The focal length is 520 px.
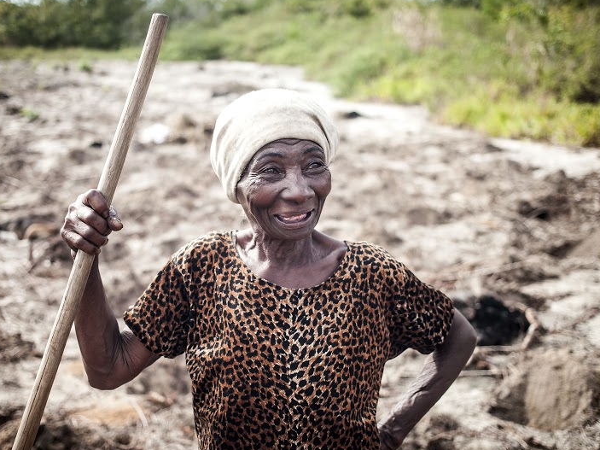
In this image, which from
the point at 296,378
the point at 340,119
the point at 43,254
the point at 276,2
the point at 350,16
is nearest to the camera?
the point at 296,378

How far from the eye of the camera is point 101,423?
2603 mm

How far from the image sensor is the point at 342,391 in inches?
50.1

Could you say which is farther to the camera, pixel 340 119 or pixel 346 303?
pixel 340 119

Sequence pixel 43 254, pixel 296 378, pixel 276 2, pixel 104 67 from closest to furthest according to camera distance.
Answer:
pixel 296 378, pixel 43 254, pixel 104 67, pixel 276 2

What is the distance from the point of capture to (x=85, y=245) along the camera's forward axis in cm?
112

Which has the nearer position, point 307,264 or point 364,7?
point 307,264

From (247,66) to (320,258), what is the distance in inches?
807

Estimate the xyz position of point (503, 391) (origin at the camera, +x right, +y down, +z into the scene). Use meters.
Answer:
(1.06, 0.88, 2.78)

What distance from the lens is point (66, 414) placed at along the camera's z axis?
2609 millimetres

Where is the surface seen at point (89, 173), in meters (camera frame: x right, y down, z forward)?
(-2.73, -0.66, 6.65)

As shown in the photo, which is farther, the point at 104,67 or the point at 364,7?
the point at 364,7

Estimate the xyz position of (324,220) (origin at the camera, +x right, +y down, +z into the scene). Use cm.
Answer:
(25, -4, 537)

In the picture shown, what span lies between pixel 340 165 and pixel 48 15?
57.7 ft

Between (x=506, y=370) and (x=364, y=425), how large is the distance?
1.98m

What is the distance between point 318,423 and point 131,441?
1.64 metres

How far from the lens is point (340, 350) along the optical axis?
1267 mm

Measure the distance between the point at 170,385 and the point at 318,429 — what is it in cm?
192

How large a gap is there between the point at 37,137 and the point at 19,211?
9.95ft

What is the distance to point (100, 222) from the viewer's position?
3.66 feet

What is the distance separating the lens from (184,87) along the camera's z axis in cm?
1393

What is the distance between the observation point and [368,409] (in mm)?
1363

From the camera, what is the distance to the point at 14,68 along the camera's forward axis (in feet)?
49.0
